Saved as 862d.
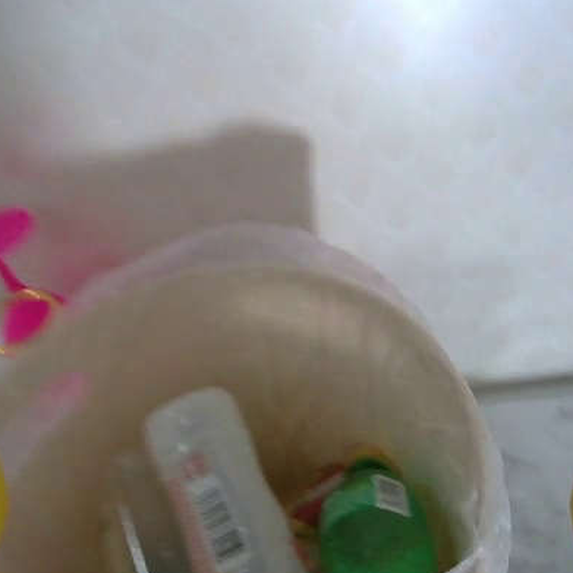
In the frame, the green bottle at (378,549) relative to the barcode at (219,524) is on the right.
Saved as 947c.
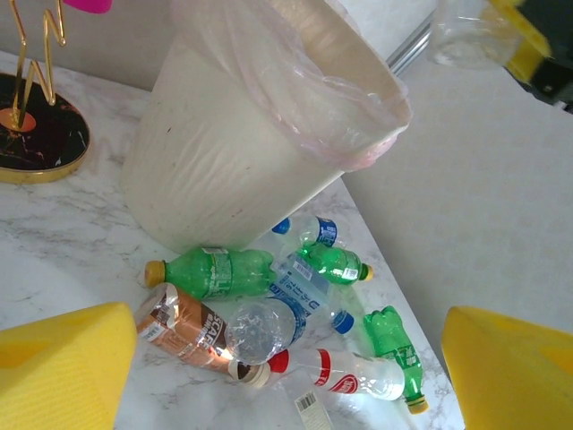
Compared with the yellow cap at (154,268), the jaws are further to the right in the image.
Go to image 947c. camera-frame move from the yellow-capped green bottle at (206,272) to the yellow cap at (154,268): 5.6 centimeters to the left, 0.7 centimeters up and 1.3 centimeters back
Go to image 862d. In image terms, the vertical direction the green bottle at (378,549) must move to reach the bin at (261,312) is up.
